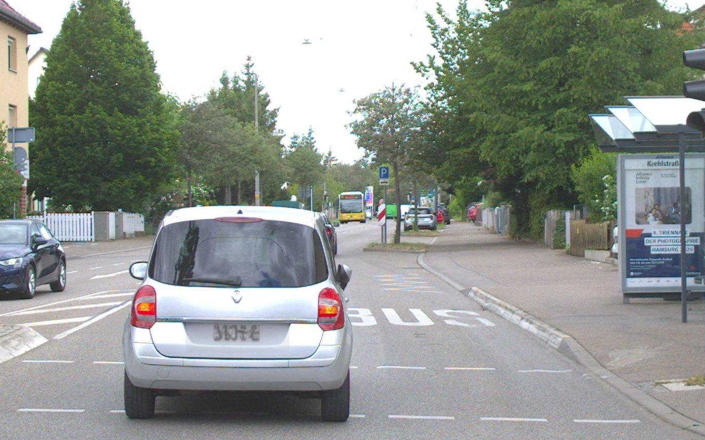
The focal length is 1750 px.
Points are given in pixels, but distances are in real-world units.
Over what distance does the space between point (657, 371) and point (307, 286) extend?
610 cm

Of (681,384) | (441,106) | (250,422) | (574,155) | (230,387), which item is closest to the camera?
(230,387)

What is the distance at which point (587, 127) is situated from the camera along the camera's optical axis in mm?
55390

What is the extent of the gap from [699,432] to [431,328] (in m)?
10.7

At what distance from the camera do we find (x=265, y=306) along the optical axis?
1183cm

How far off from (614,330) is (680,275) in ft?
17.1

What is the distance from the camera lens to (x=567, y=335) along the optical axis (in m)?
20.2

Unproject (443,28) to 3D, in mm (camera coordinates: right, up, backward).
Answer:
(3191, 6696, -61779)

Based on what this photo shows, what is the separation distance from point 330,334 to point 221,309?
0.76m

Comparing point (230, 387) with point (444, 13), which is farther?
point (444, 13)

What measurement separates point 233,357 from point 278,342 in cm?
32

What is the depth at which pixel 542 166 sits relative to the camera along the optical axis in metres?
56.6

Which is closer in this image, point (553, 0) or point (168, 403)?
point (168, 403)

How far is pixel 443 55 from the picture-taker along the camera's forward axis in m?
60.3

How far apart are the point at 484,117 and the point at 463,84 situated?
1.77 meters

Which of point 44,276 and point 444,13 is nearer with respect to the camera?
point 44,276

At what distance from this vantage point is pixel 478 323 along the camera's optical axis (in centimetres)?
2436

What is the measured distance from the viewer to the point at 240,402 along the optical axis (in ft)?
41.1

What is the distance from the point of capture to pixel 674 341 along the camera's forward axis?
1907 centimetres

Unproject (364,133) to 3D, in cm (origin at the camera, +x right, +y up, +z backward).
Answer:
(43, 303, -6131)

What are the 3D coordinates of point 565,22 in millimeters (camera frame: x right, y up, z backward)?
(6873, 6338, -56640)

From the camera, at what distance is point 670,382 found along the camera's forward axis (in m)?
16.1

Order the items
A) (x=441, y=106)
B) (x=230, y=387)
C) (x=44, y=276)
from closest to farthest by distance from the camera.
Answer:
1. (x=230, y=387)
2. (x=44, y=276)
3. (x=441, y=106)
